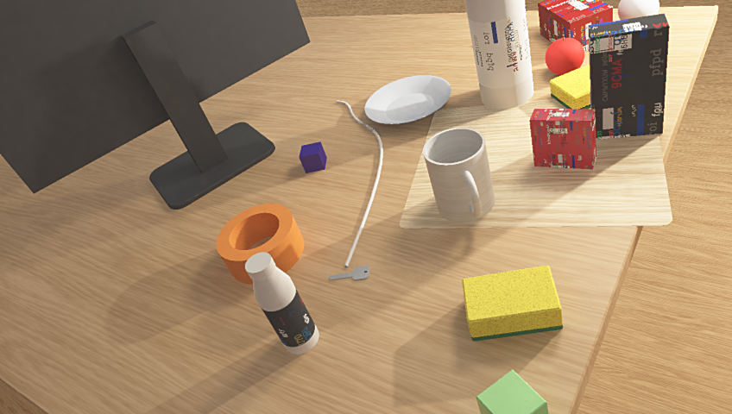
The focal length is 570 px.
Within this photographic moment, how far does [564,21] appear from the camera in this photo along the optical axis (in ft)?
3.247

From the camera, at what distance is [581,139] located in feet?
2.473

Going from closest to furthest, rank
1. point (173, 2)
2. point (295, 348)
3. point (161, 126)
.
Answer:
point (295, 348)
point (173, 2)
point (161, 126)

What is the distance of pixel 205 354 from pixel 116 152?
2.266 ft

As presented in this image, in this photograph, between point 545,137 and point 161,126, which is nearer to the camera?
point 545,137

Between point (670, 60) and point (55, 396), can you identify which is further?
point (670, 60)

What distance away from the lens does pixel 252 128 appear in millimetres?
1122

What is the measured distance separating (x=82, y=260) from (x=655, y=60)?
923 millimetres

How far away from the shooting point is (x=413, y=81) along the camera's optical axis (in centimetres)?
107.2

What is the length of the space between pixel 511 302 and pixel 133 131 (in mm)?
700

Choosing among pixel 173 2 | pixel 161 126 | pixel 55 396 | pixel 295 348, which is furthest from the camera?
pixel 161 126

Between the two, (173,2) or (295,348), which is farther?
(173,2)

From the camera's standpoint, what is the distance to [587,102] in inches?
34.52

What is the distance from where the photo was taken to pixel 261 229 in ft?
2.804

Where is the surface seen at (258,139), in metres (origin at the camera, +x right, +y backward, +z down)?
(-0.205, -1.083, -0.129)

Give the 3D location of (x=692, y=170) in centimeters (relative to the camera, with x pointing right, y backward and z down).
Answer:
(100.1, -173.8, -11.2)

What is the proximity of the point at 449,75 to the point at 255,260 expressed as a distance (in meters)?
0.631

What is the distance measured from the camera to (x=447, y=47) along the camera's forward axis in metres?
1.179

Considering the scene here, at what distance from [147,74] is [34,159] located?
22.2 centimetres

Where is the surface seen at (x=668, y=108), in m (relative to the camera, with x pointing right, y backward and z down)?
(0.445, -0.834, -0.145)

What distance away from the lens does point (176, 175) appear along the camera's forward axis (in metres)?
1.065

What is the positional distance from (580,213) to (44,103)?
0.803 metres

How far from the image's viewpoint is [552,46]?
3.132ft
